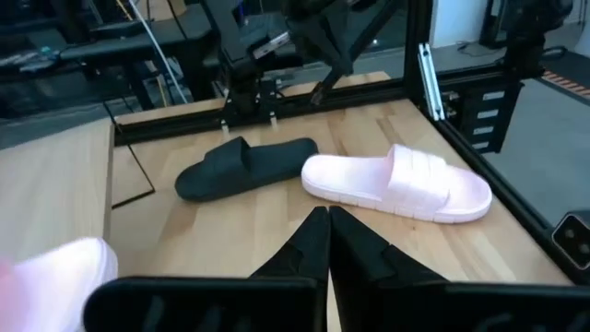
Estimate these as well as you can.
[request] Along the viewing direction, how far away is the black slide located at (x=245, y=168)?
[reply] 455 mm.
[request] Am I right that the black slide located at (x=245, y=168) is wider than 50 mm? (yes/no)
[reply] Yes.
[request] need width of the pink slide located at (x=396, y=183)
[reply] 92 mm.
[request] Distance of the pink slide located at (x=396, y=183) from the lens?
[reply] 371 mm.
[request] How far is the black slide located at (x=245, y=168) away from the pink slide located at (x=396, y=183)?
[reply] 220 mm.
